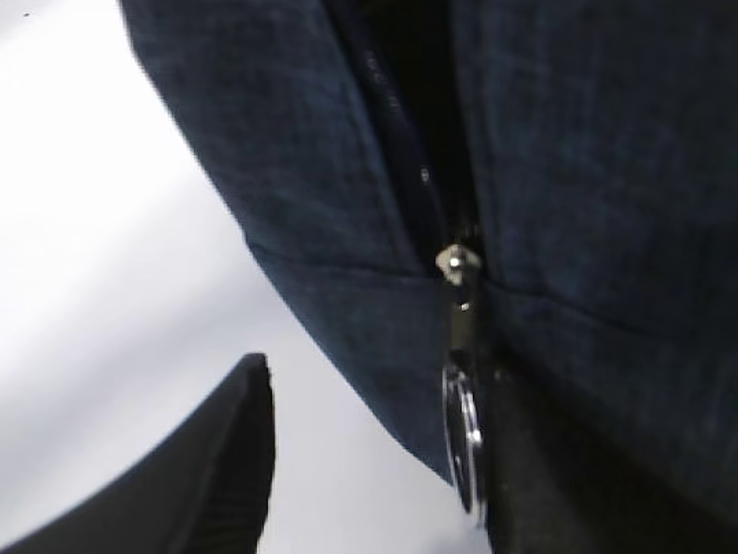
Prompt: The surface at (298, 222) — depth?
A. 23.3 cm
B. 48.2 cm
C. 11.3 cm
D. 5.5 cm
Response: C

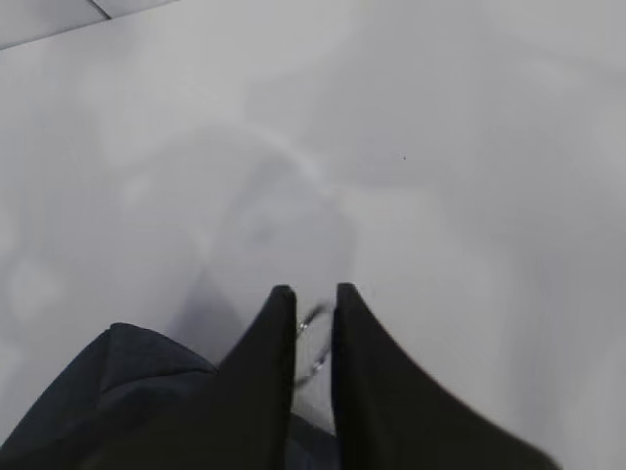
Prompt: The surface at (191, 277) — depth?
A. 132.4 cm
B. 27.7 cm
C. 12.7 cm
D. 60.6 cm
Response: B

